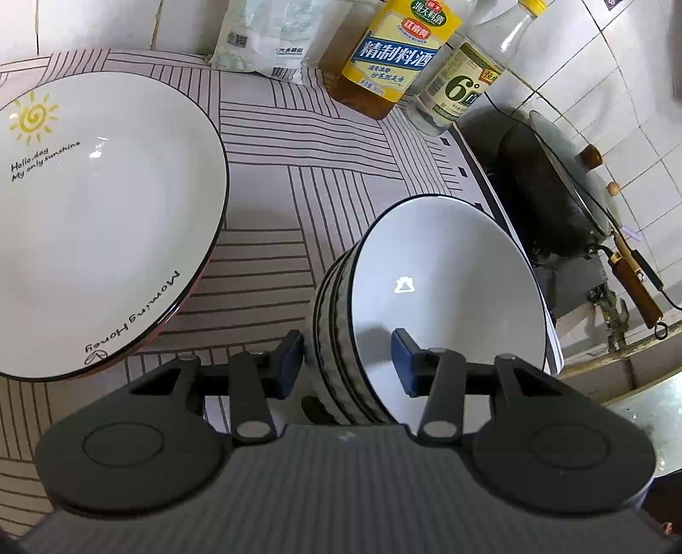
Along the viewing direction, how far away is pixel column 490, row 494? -> 4.0 cm
For pixel column 391, row 188 and pixel column 543, row 102, whose distance to the camera is larger? -> pixel column 543, row 102
I'd like to know which is nearer the camera: pixel column 238, row 198 or pixel column 522, row 161. -> pixel column 238, row 198
Quick one: depth of pixel column 165, row 226? -> 17.0 cm
